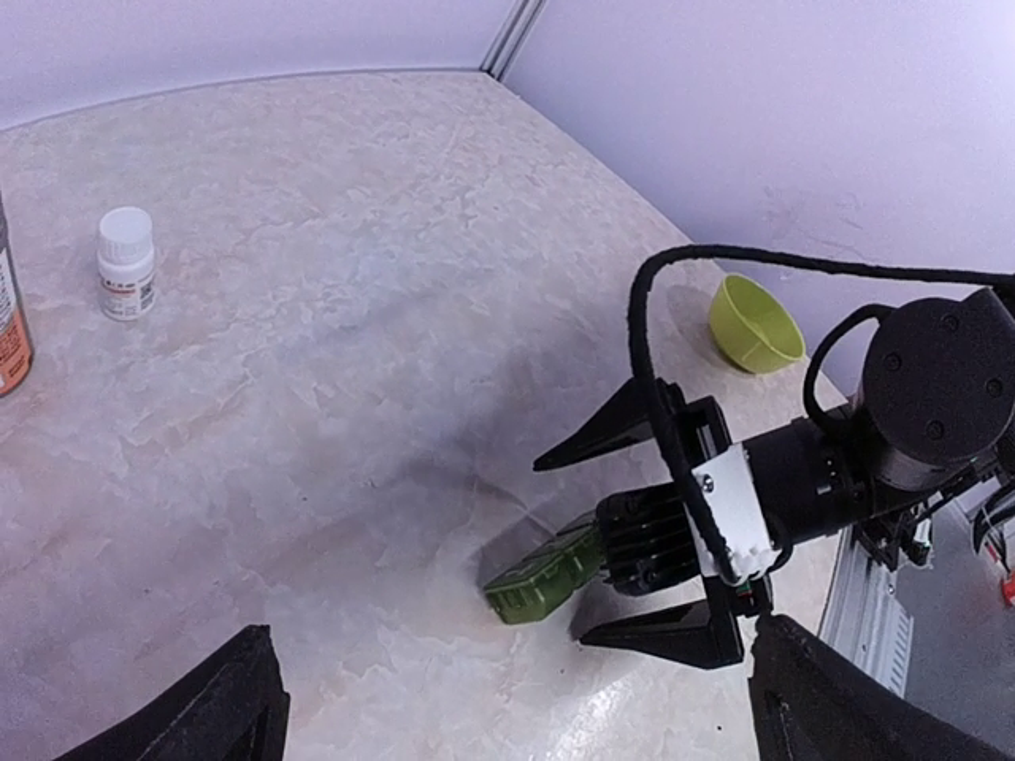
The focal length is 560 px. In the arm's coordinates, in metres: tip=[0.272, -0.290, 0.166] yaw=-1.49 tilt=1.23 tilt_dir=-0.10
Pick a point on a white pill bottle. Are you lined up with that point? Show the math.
White pill bottle: at (124, 257)
Going straight down, the gripper lands at: (351, 729)
Gap right in the picture ≈ -0.161 m
Gap up in the picture ≈ 0.177 m
Picture right, in the arm's axes = (cos(yaw), sin(yaw)) = (cos(-1.49), sin(-1.49)) = (0.081, -0.997)
Picture up, in the arm's axes = (-sin(yaw), cos(yaw)) = (0.997, 0.081)
Move = gap right × picture right + gap up × picture up = -0.161 × (0.081, -0.997) + 0.177 × (0.997, 0.081) = (0.163, 0.175) m
Target = tip + move = (0.272, -0.290) + (0.163, 0.175) = (0.435, -0.115) m
Length of the move = √(0.163² + 0.175²) = 0.239 m
Lined up (within 0.02 m)? 0.239 ≥ 0.02, so no
